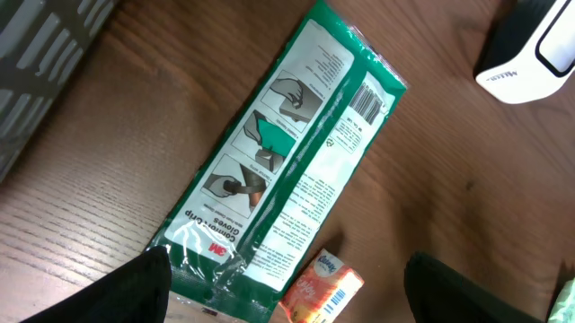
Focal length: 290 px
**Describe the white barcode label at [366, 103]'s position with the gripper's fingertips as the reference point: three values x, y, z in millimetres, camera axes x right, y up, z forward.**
81, 95, 212

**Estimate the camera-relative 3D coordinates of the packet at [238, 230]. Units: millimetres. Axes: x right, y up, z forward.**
-47, -62, 265

